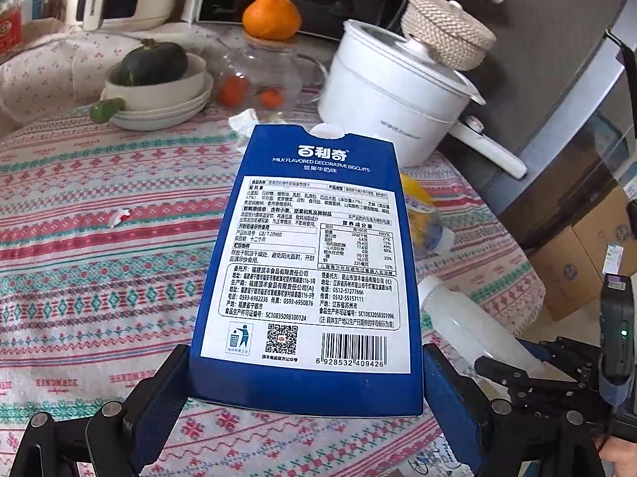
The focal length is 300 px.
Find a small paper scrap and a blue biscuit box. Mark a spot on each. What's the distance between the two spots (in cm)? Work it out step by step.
Small paper scrap: pixel (120, 217), depth ≈ 25.6 cm
Blue biscuit box: pixel (312, 256), depth ≈ 11.4 cm
Offset across the image ≈ 20.0 cm
Depth offset = 25.6 - 11.4 = 14.2 cm
Total distance = sqrt(offset across the image^2 + depth offset^2) = sqrt(20.0^2 + 14.2^2) = 24.5 cm
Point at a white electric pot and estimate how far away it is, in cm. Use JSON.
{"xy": [393, 95], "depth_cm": 33.4}
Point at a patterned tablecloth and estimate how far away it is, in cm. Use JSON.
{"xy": [80, 280], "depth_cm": 21.0}
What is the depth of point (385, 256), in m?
0.117
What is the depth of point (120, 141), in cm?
30.9
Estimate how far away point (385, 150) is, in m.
0.151
